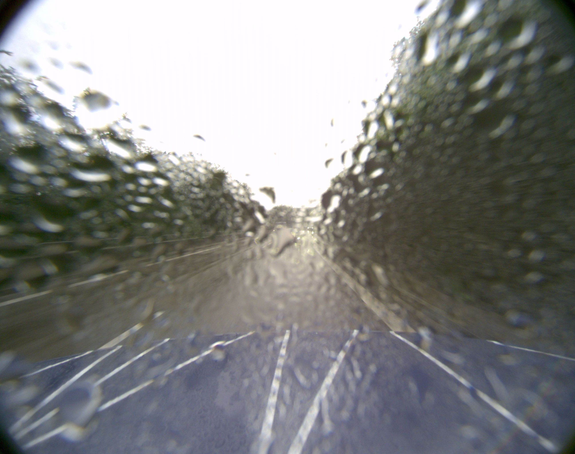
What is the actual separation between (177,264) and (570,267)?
11615 millimetres

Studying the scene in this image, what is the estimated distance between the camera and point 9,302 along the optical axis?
5036mm

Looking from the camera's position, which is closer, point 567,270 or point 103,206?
point 567,270

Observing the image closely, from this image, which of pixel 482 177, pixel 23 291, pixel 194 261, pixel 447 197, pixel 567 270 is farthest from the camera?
pixel 194 261

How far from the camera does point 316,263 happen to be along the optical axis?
9063mm

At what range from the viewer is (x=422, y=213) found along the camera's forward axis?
5.29m

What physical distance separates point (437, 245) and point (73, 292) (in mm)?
9594

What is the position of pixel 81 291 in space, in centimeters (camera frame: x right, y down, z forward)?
(-607, 181, 591)

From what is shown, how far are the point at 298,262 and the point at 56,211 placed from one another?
21.1 meters

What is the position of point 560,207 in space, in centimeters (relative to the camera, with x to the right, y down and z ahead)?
(337, -27, 250)

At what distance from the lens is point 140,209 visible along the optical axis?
2144 cm

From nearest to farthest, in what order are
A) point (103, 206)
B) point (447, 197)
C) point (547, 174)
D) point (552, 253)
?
point (552, 253), point (547, 174), point (447, 197), point (103, 206)

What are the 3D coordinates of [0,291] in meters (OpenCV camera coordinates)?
(-7.90, 1.71, 5.54)

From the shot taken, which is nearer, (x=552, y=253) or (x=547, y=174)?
(x=552, y=253)

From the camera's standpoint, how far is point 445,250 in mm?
4225

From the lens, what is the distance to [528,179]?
2.91 m

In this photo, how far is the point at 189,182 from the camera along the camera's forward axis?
1497 inches

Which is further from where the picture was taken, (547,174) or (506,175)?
(506,175)

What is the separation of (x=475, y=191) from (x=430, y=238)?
1325 millimetres

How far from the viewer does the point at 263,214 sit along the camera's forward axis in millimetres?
66302

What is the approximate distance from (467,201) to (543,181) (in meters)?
1.24

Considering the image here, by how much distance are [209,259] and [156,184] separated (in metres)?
25.9

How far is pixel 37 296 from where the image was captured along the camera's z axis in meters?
5.52
